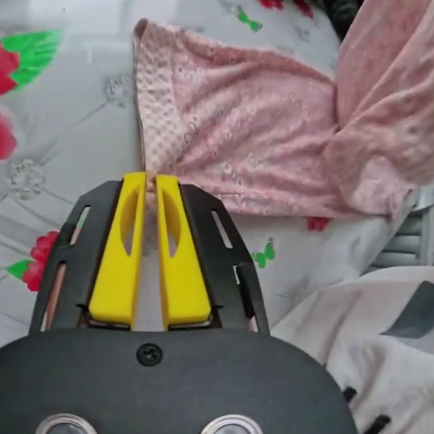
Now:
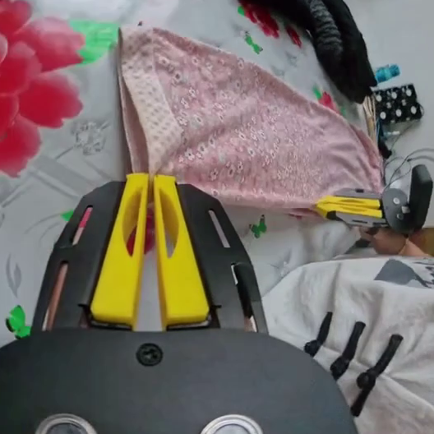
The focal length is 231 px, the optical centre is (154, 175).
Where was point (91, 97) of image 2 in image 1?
[26, 129]
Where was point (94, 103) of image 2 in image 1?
[29, 136]
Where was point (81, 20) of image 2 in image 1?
[16, 36]
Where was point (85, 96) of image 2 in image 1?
[19, 129]
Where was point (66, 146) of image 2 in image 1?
[1, 193]
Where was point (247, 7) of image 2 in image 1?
out of view
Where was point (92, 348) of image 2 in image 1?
on the gripper
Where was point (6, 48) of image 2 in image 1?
out of view
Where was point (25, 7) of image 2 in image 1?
out of view
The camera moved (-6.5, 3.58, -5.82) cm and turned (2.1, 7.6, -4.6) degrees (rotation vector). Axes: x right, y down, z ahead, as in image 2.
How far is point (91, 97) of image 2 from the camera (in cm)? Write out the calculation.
Same point in image 1: (26, 129)
Lens distortion: too large to triangulate
Estimated depth ≈ 22.3 cm
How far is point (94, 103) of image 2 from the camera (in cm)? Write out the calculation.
Same point in image 1: (29, 136)
Lens distortion: too large to triangulate
Estimated depth ≈ 22.4 cm
